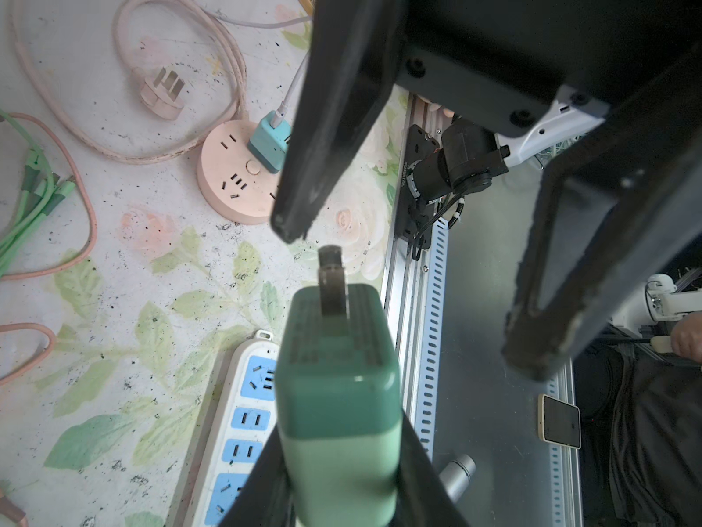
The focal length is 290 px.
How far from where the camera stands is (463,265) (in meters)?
0.532

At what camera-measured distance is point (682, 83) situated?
61 millimetres

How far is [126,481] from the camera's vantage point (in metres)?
0.237

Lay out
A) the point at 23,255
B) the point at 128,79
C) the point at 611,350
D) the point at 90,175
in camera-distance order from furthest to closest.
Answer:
the point at 611,350
the point at 128,79
the point at 90,175
the point at 23,255

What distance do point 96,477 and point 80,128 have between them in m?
0.271

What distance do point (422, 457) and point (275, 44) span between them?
1.494ft

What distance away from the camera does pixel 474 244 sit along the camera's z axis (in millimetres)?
559

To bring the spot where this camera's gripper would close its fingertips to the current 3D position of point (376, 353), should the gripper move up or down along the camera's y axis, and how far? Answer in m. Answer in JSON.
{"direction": "up", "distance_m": 0.031}

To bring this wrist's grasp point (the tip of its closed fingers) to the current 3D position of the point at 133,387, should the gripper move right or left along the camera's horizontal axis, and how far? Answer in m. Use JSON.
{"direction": "left", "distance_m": 0.180}

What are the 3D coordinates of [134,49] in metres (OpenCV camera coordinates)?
(-0.218, -0.201, 0.284)

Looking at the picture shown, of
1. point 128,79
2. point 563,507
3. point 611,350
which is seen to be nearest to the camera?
point 128,79

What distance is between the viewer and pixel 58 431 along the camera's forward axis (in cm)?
21.9

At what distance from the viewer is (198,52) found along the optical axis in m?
0.321

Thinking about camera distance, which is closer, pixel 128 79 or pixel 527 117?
pixel 527 117

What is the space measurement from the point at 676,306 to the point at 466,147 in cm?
88.5

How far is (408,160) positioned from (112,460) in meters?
0.482

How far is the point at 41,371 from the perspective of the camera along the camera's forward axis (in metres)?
0.218

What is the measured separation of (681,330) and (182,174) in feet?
3.730

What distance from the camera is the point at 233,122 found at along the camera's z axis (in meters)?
0.302

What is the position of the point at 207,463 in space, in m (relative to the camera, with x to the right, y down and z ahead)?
(-0.121, 0.156, 0.250)

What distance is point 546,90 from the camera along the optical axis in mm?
91

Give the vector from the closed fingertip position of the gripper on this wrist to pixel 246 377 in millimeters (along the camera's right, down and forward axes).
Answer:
(-93, 50, 177)

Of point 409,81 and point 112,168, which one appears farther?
point 112,168

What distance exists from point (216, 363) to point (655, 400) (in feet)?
3.275

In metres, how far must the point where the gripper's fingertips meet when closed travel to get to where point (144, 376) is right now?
0.239

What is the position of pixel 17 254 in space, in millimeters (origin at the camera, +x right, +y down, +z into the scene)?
(-256, -7, 219)
